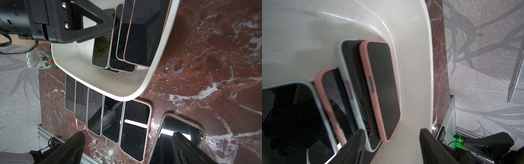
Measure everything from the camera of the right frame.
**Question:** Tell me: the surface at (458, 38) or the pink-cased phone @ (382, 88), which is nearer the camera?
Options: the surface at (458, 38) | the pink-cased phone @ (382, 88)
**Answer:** the pink-cased phone @ (382, 88)

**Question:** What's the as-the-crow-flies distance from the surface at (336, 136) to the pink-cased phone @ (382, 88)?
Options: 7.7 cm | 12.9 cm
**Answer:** 7.7 cm

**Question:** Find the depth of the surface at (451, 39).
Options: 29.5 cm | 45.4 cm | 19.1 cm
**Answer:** 45.4 cm

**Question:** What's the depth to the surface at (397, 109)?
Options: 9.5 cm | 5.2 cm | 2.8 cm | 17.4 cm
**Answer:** 17.4 cm

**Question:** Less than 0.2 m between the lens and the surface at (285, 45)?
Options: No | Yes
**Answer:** Yes

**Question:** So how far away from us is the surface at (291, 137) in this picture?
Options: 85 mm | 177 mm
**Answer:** 85 mm

